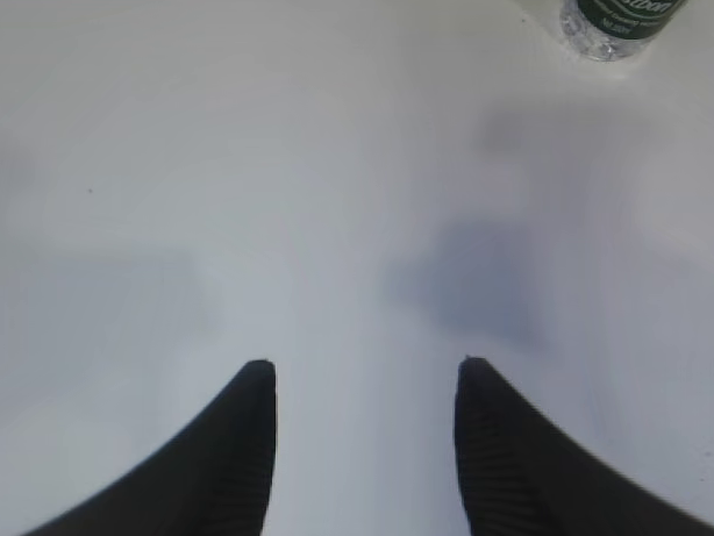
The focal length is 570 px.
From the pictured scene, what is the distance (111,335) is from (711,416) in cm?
31.5

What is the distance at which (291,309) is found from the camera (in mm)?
307

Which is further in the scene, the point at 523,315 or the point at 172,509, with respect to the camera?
the point at 523,315

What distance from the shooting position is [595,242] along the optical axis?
0.321m

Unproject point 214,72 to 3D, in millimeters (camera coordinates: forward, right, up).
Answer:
(336, -84, 116)

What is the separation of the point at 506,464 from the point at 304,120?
275 mm

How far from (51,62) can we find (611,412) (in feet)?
1.206

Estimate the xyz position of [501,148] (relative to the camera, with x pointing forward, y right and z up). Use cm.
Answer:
(33.1, 8.4, 7.0)

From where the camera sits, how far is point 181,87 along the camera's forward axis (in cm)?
33.3

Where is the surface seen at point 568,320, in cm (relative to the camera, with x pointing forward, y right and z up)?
(31.1, 11.3, -2.8)

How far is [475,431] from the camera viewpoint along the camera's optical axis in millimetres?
103

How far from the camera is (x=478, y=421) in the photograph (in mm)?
101

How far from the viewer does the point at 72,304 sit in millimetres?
304

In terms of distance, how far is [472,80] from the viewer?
0.340 meters

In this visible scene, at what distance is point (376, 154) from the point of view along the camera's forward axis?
1.075 feet

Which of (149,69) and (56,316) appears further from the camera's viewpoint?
(149,69)

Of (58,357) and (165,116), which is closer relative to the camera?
(58,357)

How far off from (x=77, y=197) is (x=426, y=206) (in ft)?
0.636

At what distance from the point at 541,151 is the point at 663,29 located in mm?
116

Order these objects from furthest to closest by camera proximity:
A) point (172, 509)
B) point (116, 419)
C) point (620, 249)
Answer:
point (620, 249) → point (116, 419) → point (172, 509)

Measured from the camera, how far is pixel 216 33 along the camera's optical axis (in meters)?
0.341

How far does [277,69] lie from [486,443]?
0.291 metres

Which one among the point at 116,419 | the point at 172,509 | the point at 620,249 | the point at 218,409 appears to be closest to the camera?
the point at 172,509
